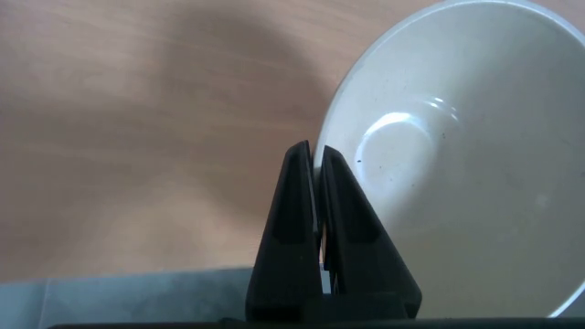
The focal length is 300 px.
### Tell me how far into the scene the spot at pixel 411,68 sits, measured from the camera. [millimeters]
135 millimeters

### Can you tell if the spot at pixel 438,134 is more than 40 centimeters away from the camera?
no

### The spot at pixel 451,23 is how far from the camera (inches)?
4.6 inches

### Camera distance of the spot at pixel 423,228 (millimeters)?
164 millimeters

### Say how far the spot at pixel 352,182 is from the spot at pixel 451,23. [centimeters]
8.0 centimeters

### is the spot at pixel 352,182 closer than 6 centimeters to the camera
no

